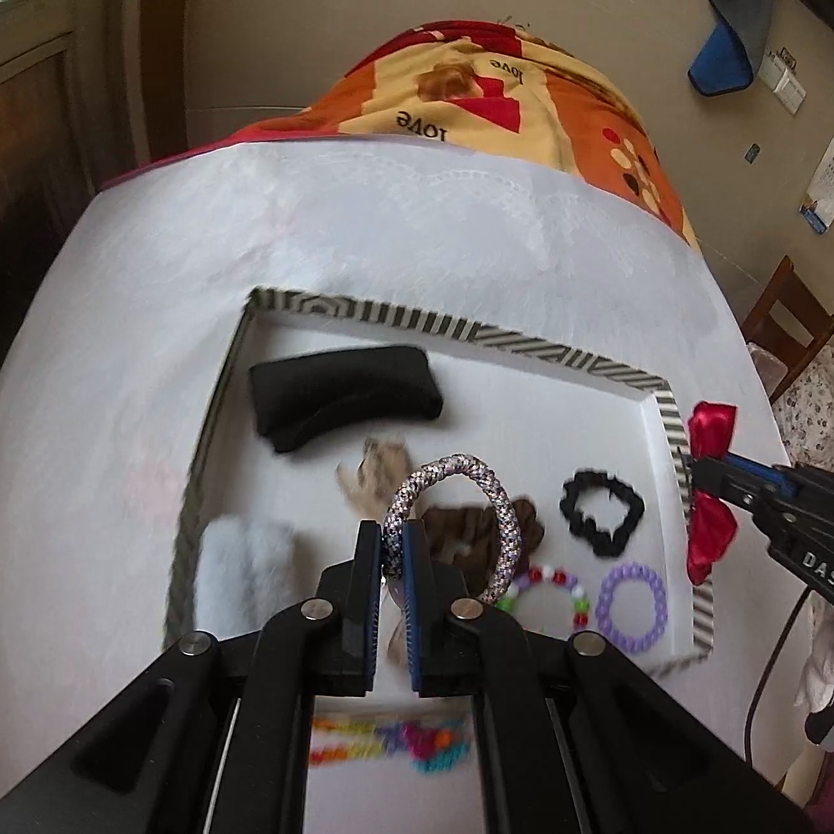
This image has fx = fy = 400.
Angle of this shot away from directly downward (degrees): 32°
